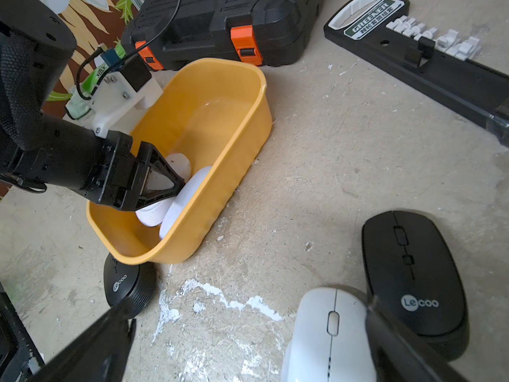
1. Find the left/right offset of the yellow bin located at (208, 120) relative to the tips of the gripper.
2.2 inches to the left
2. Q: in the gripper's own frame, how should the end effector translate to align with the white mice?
2.3 inches to the right / 3.7 inches down
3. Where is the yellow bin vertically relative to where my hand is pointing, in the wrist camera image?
0.1 inches up
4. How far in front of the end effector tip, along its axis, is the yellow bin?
Roughly 11.8 inches
